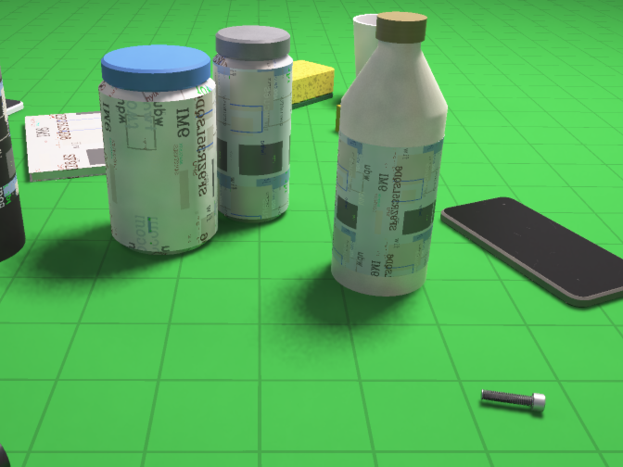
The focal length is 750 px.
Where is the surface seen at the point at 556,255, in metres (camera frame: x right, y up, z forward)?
(0.176, -0.016, 0.547)

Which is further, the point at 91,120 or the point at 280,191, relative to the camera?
the point at 91,120

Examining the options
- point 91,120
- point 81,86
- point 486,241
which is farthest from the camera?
point 81,86

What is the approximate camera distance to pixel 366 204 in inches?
18.70

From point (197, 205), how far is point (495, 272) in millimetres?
217

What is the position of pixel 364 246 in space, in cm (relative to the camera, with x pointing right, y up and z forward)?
(3.5, -0.9, 48.8)

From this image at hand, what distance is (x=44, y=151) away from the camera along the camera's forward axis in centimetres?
69.2

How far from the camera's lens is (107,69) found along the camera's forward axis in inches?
19.23

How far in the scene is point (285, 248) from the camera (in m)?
0.556

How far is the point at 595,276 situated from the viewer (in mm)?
521

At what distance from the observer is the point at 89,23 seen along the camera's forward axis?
4.149ft

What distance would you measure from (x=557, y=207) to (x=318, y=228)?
0.211 meters

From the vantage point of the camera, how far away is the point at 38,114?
81.8 cm

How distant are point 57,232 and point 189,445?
0.263 meters

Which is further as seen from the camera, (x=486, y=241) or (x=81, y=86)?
(x=81, y=86)

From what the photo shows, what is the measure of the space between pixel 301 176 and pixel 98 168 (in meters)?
0.184

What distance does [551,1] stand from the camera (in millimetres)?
1603
